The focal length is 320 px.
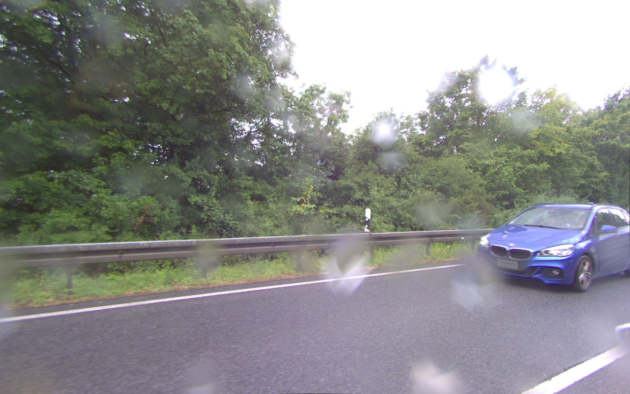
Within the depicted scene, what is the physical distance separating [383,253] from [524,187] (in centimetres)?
1109

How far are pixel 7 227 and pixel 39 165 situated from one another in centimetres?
163

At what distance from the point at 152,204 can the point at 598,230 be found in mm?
9020

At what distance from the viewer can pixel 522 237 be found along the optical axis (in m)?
6.65

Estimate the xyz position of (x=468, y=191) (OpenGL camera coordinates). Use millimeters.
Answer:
(6074, 285, -13004)

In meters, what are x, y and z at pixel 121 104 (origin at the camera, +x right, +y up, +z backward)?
(-5.19, 2.40, -8.56)

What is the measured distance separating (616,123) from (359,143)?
23.0 meters

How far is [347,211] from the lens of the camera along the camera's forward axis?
10.7 meters

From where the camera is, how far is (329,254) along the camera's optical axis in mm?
9029

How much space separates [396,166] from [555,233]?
7.34m

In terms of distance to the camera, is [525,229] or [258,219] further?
[258,219]

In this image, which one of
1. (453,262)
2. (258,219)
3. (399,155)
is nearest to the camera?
(453,262)

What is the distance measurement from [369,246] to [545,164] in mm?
13904

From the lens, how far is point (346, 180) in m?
10.8

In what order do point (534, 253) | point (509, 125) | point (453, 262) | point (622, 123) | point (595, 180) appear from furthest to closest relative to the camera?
point (622, 123) → point (595, 180) → point (509, 125) → point (453, 262) → point (534, 253)

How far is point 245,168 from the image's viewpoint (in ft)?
38.3

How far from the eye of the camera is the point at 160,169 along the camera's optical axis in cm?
910

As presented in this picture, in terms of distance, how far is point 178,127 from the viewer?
29.1 feet

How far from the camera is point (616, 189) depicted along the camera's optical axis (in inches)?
933

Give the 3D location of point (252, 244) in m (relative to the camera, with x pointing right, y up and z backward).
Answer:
(-1.27, -0.85, -6.36)

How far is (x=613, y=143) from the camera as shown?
74.9 ft

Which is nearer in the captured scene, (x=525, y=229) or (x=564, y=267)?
(x=564, y=267)

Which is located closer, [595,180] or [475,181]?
[475,181]
